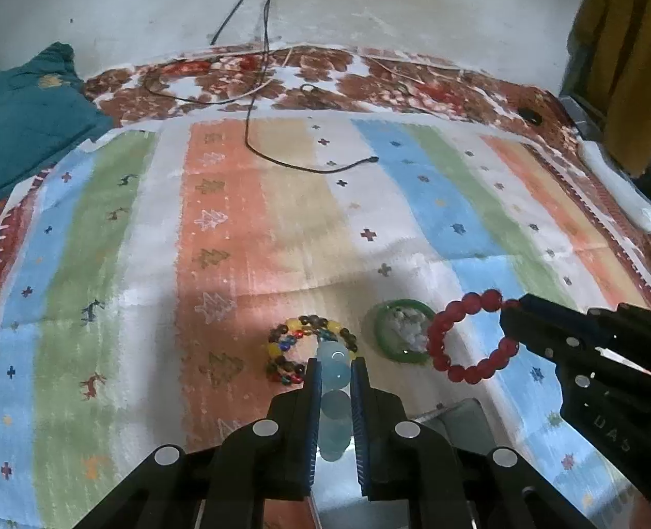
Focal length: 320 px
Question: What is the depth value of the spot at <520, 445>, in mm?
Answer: 236 mm

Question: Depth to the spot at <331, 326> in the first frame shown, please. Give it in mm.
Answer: 311 mm

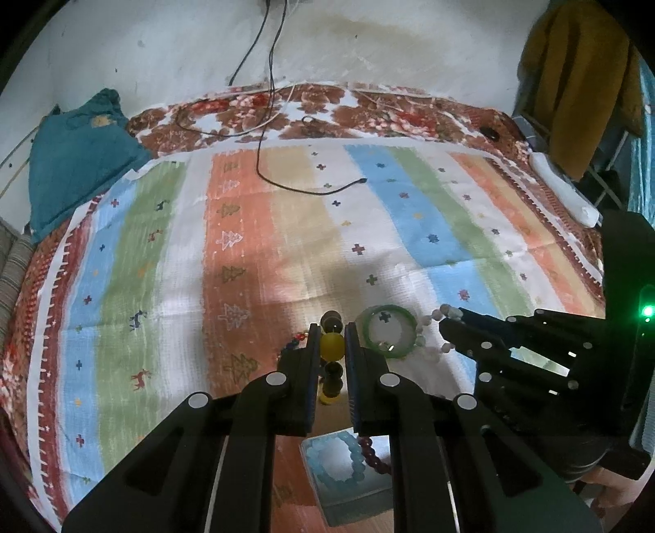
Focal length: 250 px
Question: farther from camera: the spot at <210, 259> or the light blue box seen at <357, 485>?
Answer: the spot at <210, 259>

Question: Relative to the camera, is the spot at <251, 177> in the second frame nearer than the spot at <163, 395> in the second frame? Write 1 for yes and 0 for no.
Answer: 0

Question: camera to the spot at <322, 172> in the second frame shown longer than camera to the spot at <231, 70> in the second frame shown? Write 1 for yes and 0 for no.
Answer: 0

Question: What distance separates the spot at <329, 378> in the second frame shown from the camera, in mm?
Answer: 122 mm

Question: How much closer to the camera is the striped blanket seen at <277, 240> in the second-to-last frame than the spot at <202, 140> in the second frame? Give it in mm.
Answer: 167 mm

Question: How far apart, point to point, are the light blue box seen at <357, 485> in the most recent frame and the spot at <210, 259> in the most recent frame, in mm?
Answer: 347 mm

